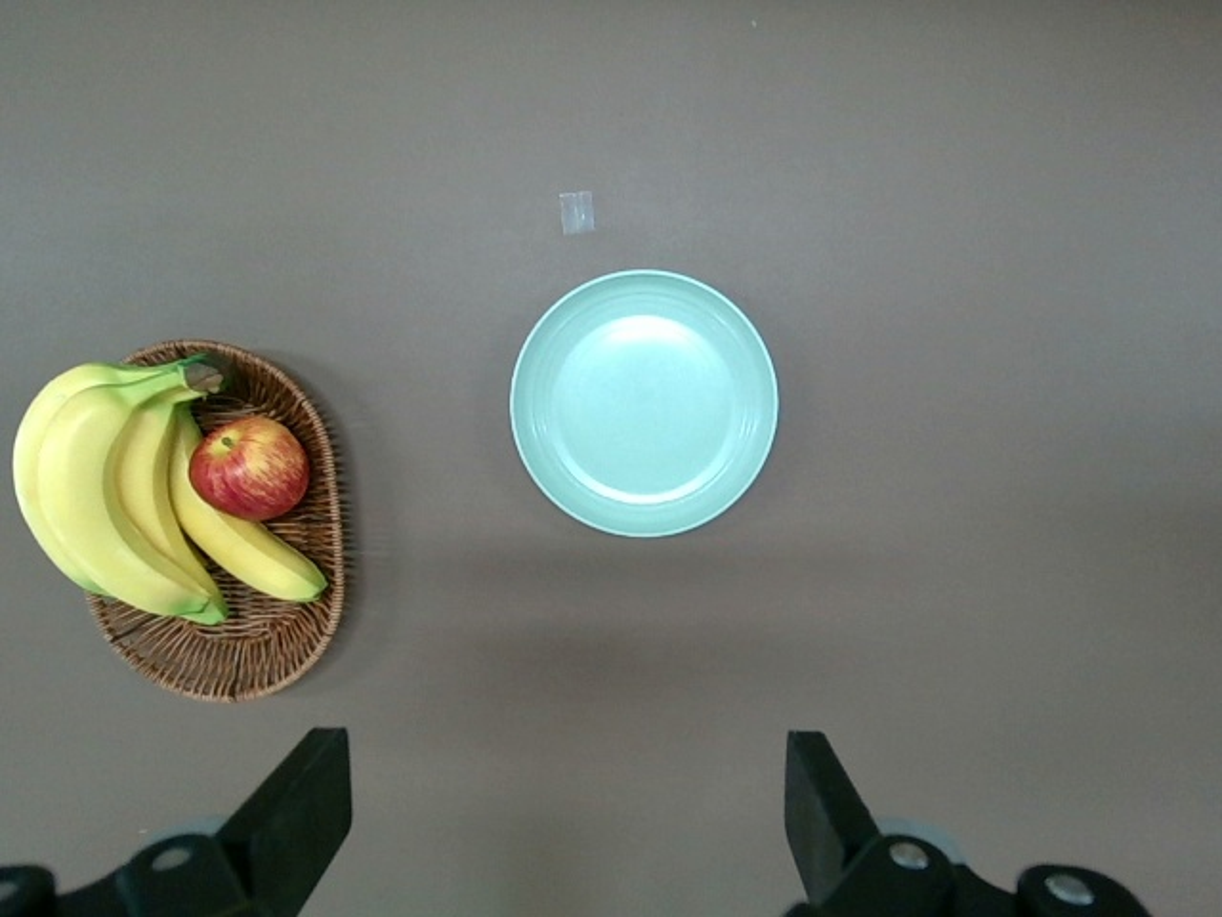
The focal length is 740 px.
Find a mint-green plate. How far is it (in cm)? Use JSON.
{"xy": [642, 396], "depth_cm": 56.7}
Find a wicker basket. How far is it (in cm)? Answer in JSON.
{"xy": [249, 658], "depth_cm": 58.8}
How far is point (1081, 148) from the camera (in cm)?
54.0
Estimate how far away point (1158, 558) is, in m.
0.573
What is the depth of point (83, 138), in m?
0.560
